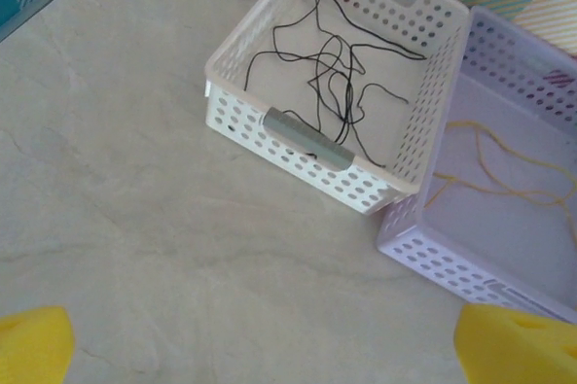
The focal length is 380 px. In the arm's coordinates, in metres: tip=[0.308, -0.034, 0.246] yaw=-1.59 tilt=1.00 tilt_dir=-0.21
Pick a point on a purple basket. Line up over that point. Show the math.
Purple basket: pixel (460, 269)
Where the gripper would land: (175, 374)
Gap right in the picture ≈ 0.226 m
Gap up in the picture ≈ 0.077 m
Picture right, in the arm's axes = (cos(yaw), sin(yaw)) = (cos(-1.59), sin(-1.59)) = (-0.019, -1.000)
Picture up, in the arm's axes = (-sin(yaw), cos(yaw)) = (1.000, -0.019)
Move = gap right * picture right + gap up * picture up = 0.226 * (-0.019, -1.000) + 0.077 * (1.000, -0.019) = (0.073, -0.227) m
Target = tip + move = (0.308, -0.034) + (0.073, -0.227) = (0.381, -0.261) m
Distance to move = sqrt(0.073^2 + (-0.227)^2) = 0.238 m
Lined up already (within 0.02 m)? 0.238 >= 0.02, so no
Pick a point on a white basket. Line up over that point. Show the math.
White basket: pixel (285, 142)
Where the gripper would land: (175, 374)
Gap right in the picture ≈ 0.073 m
Gap up in the picture ≈ 0.180 m
Picture right, in the arm's axes = (cos(yaw), sin(yaw)) = (cos(-1.59), sin(-1.59)) = (-0.019, -1.000)
Picture up, in the arm's axes = (-sin(yaw), cos(yaw)) = (1.000, -0.019)
Move = gap right * picture right + gap up * picture up = 0.073 * (-0.019, -1.000) + 0.180 * (1.000, -0.019) = (0.179, -0.076) m
Target = tip + move = (0.308, -0.034) + (0.179, -0.076) = (0.487, -0.110) m
Distance to move = sqrt(0.179^2 + (-0.076)^2) = 0.194 m
Lined up already (within 0.02 m)? 0.194 >= 0.02, so no
